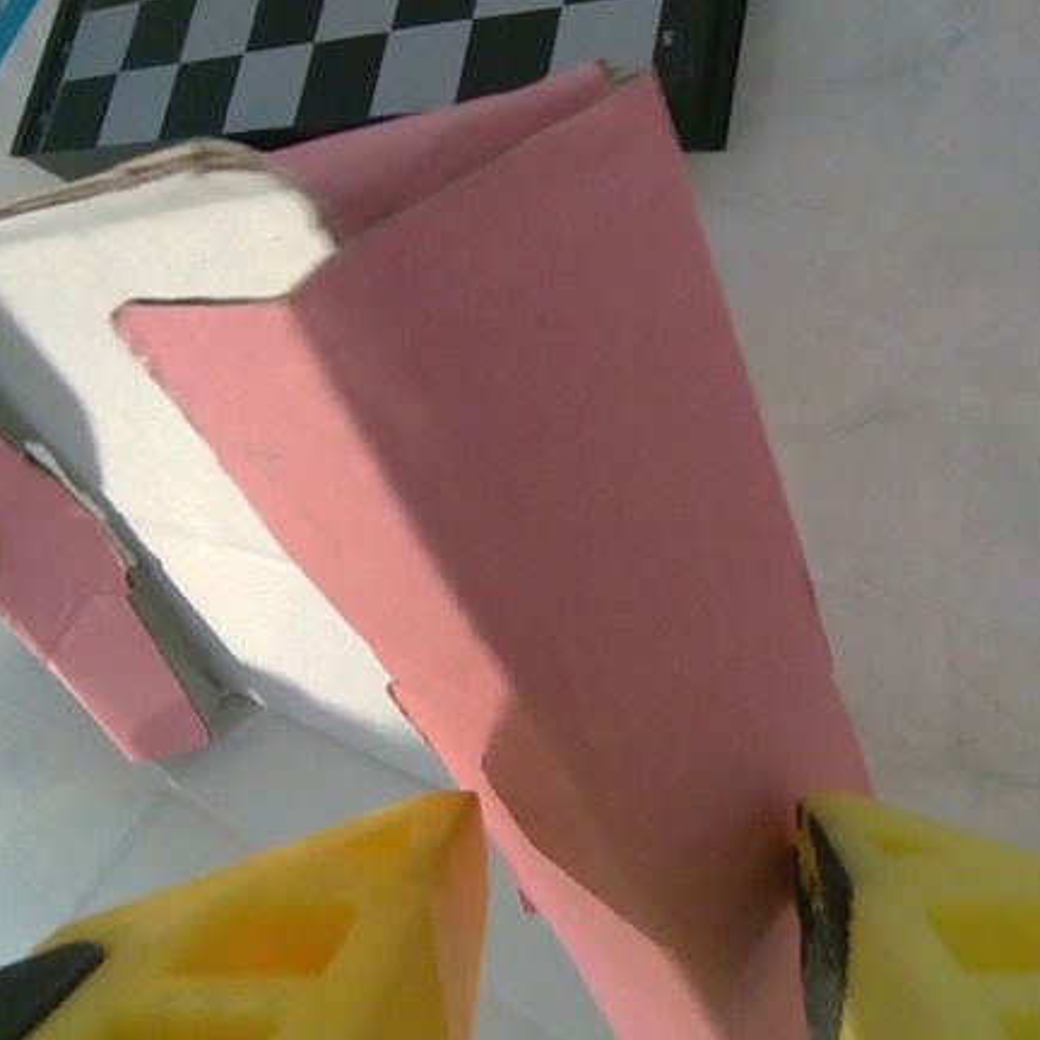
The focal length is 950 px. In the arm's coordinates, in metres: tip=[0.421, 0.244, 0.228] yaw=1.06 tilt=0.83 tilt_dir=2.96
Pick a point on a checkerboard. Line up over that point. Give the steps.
Checkerboard: at (273, 25)
Going straight down, the gripper lands at: (637, 841)
Error right in the image ≈ -0.225 m
Error up in the image ≈ 0.327 m
Image right, in the arm's axes = (cos(yaw), sin(yaw)) = (cos(1.06), sin(1.06)) = (0.489, 0.872)
Image up, in the arm's axes = (-sin(yaw), cos(yaw)) = (-0.872, 0.489)
Move = error right × image right + error up × image up = -0.225 × (0.489, 0.872) + 0.327 × (-0.872, 0.489) = (-0.395, -0.036) m
Goal = tip + move = (0.421, 0.244) + (-0.395, -0.036) = (0.026, 0.208) m
Distance to move = √((-0.395)² + (-0.036)²) = 0.397 m
Lined up already (within 0.02 m)? 0.397 ≥ 0.02, so no
